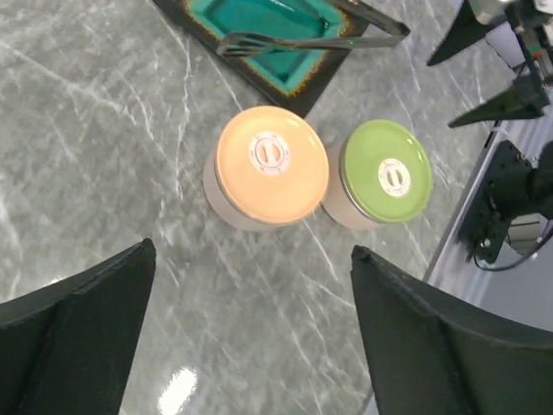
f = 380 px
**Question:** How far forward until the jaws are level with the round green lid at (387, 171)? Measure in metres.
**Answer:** Around 0.215 m forward.

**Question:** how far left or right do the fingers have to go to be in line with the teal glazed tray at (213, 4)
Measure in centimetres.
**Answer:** My estimate is 6.1 cm to the left.

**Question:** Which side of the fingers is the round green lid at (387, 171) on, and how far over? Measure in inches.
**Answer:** 5.3 in to the right.

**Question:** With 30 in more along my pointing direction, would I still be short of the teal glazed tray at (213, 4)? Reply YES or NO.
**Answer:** NO

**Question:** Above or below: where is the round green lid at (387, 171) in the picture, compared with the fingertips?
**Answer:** The round green lid at (387, 171) appears above the fingertips in the picture.

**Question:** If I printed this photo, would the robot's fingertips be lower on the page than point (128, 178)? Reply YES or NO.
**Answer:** YES.

